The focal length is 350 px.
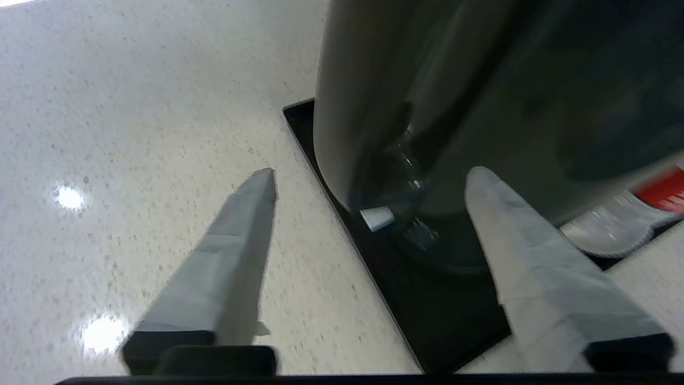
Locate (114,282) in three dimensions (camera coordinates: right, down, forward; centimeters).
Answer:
(-16.3, 6.2, 24.8)

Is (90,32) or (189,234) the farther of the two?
(90,32)

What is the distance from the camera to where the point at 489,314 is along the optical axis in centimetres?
25.2

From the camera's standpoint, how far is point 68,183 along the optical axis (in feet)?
0.91

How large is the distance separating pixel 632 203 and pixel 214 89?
357 millimetres

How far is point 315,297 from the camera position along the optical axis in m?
0.26

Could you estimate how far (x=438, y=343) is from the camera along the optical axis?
0.784 feet

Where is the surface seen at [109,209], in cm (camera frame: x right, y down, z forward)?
(-18.2, 1.1, 27.1)

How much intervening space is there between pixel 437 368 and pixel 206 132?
266 millimetres

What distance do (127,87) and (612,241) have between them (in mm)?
442

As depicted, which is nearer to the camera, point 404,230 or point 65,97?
point 404,230

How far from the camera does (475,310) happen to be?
0.824 feet

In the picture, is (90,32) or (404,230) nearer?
(404,230)

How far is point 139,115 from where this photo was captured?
0.31 meters

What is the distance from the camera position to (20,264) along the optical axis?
247mm

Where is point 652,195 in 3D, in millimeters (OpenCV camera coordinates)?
(207, 0, 228)

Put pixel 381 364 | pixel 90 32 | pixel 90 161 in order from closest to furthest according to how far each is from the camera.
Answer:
pixel 381 364 < pixel 90 161 < pixel 90 32

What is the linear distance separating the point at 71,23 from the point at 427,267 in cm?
42.4

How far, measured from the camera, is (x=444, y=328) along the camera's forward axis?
0.799 ft

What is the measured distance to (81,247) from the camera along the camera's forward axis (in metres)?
0.26

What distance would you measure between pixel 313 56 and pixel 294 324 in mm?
265

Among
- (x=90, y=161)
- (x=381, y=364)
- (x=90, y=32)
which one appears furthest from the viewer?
(x=90, y=32)

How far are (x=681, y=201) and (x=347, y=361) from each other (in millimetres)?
242
